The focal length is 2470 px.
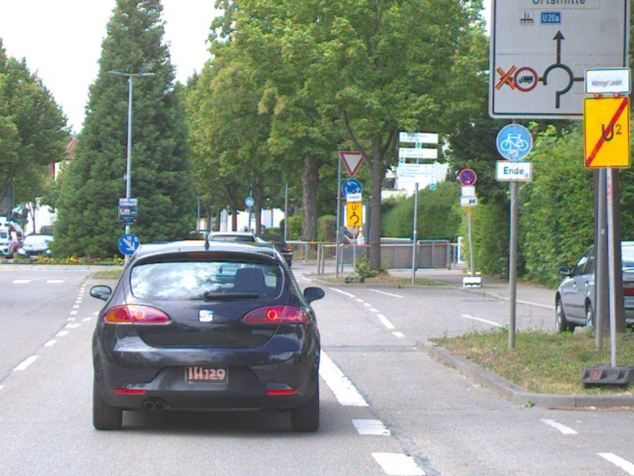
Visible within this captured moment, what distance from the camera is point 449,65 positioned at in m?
65.6

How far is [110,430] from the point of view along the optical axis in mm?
18373

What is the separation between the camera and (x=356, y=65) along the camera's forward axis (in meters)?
64.3

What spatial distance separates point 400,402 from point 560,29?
7648 mm

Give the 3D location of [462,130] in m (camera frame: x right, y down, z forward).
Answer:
(4.05, -2.99, 69.15)

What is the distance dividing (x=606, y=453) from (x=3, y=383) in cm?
884

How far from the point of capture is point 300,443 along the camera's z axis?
18070 mm

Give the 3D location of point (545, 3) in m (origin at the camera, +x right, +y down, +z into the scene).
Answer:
(2.63, -2.68, 28.53)

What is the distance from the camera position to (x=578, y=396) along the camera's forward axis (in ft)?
70.8

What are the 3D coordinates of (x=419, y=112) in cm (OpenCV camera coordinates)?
(272, -329, 6552)

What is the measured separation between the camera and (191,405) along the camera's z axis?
17689 millimetres

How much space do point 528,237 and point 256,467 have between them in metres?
50.8

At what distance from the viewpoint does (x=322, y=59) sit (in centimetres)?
6414

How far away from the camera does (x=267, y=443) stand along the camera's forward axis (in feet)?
58.8

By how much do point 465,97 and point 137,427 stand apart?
4875 centimetres

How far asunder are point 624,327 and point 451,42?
3901 cm

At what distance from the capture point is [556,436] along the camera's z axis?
1858 cm
